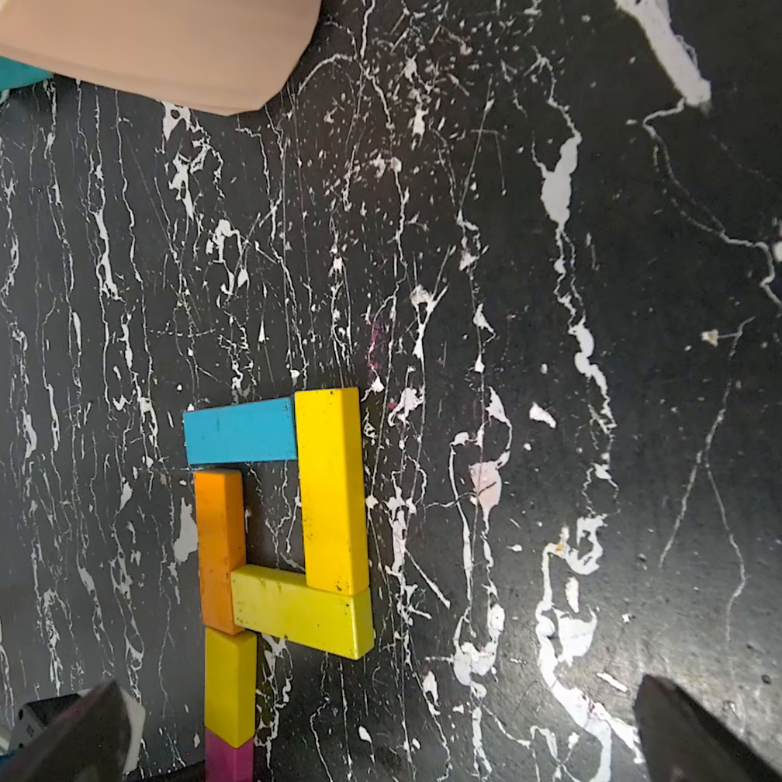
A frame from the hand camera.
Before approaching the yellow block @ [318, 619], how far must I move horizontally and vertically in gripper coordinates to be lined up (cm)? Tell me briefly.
Move 3.6 cm left and 11.2 cm down.
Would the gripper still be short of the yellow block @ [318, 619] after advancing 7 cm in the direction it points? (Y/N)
Y
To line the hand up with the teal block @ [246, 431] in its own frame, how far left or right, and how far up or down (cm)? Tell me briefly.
Move the gripper 7.7 cm left and 4.5 cm down.
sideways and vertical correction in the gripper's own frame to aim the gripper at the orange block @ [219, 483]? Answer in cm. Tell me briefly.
The gripper should go 9.7 cm left and 7.8 cm down.
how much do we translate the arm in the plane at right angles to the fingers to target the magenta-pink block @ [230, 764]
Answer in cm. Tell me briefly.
9.4 cm left and 22.3 cm down in the gripper frame.
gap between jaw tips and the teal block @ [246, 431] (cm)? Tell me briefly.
About 20.0 cm from the teal block @ [246, 431].
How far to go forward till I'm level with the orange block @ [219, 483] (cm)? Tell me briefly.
Estimated 18.3 cm.
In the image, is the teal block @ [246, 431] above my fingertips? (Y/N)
Y.
